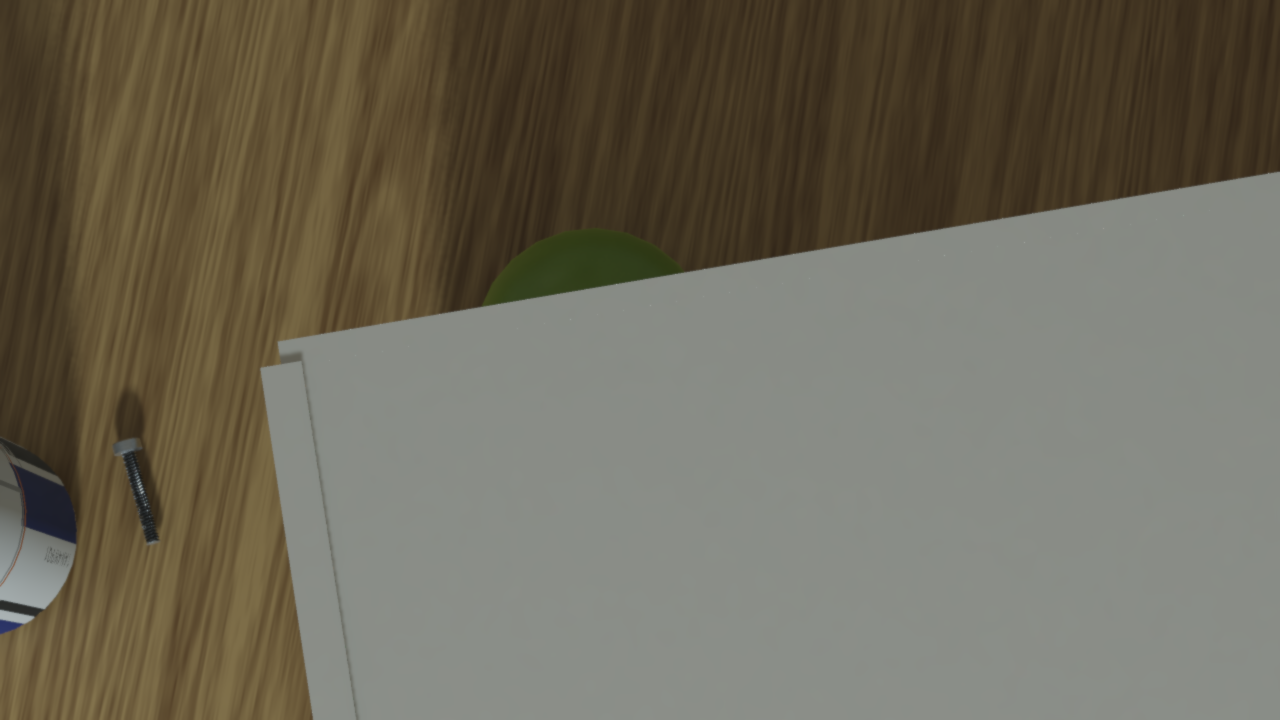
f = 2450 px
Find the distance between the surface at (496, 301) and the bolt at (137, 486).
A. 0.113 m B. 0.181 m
A.
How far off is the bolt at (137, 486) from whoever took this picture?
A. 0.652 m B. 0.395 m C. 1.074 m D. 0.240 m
A.
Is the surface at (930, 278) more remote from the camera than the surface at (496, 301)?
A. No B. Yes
A.
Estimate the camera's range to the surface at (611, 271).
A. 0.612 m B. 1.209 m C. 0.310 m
A.
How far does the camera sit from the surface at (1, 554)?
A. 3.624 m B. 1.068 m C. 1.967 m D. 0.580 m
D.
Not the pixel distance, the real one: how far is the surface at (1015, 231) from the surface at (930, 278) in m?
0.014 m
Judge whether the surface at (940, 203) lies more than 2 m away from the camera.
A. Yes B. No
B.
